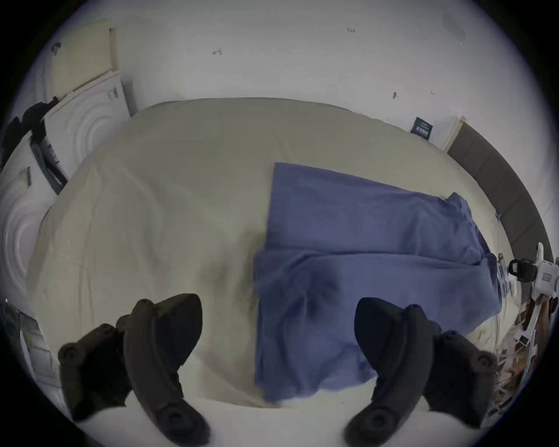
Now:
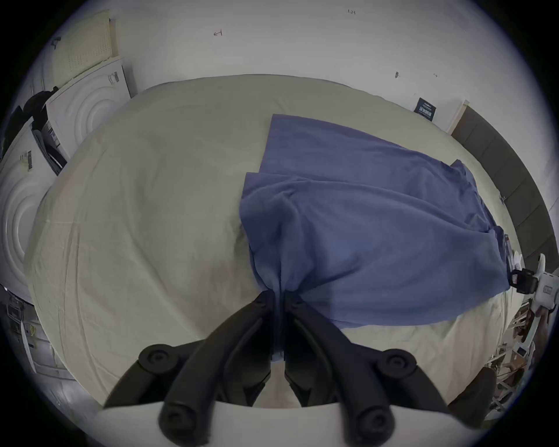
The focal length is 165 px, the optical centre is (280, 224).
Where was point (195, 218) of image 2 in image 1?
[208, 285]
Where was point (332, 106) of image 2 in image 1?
[332, 143]
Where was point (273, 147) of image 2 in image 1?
[276, 205]
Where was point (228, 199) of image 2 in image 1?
[237, 267]
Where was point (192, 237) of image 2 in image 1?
[207, 304]
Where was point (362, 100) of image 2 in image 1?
[361, 128]
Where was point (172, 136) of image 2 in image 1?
[175, 181]
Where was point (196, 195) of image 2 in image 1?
[206, 260]
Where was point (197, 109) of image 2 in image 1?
[198, 146]
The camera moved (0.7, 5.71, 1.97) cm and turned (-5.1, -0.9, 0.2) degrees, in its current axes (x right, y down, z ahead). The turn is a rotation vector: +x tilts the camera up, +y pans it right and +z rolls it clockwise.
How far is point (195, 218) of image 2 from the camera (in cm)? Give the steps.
Match in image 1: (208, 285)
Lens distortion: too large to triangulate
Depth by eye: about 14.6 cm
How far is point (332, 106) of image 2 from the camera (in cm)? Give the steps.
Match in image 1: (332, 143)
Lens distortion: too large to triangulate
Depth by eye: about 34.0 cm
